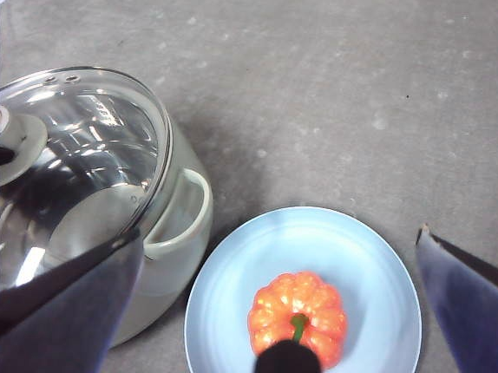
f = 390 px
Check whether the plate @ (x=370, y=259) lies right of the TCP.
yep
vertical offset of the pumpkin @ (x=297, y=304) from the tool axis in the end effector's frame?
Move 14.0 cm down.
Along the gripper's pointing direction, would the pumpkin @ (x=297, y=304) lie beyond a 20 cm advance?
nope
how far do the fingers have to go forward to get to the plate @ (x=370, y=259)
19.5 cm in the pointing direction.
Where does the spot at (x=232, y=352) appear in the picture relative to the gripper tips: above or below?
In the picture, the spot at (x=232, y=352) is below the gripper tips.
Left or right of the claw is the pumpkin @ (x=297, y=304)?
Right, that's it.
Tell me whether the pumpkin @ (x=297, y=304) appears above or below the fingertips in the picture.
The pumpkin @ (x=297, y=304) appears below the fingertips in the picture.
